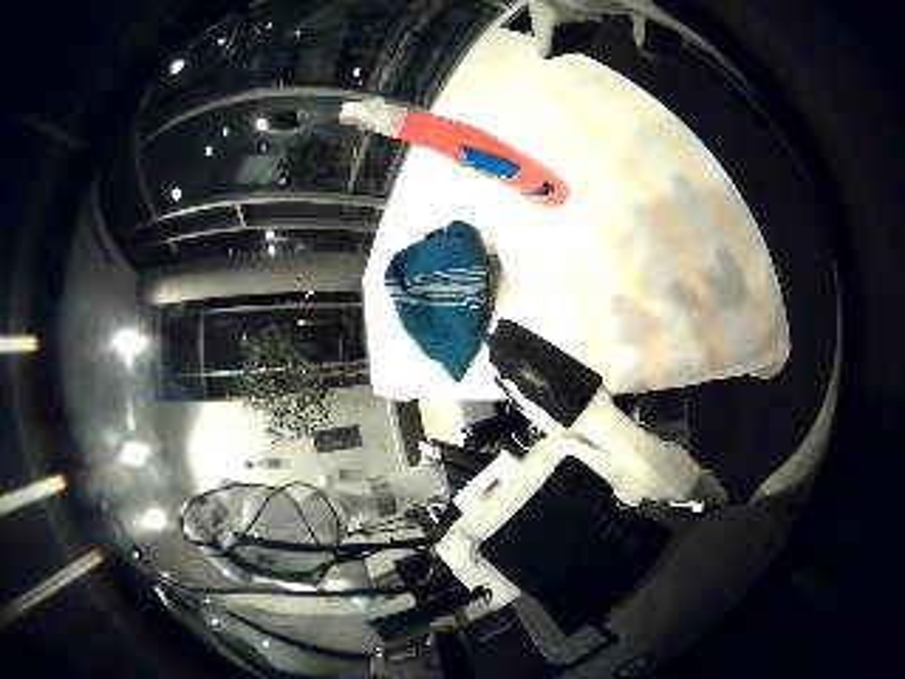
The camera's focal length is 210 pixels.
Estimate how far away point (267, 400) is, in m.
1.671
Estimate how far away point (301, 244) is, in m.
2.784
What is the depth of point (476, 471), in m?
0.341
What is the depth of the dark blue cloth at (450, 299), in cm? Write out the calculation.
Physical span ≈ 23.8 cm
Edge pixels: (421, 241), (477, 352)
Apparent span = √((477 - 421)² + (352 - 241)²) = 124 px
Distance from the camera = focal length · physical span / apparent span = 210 · 23.8 / 124 = 40.3 cm
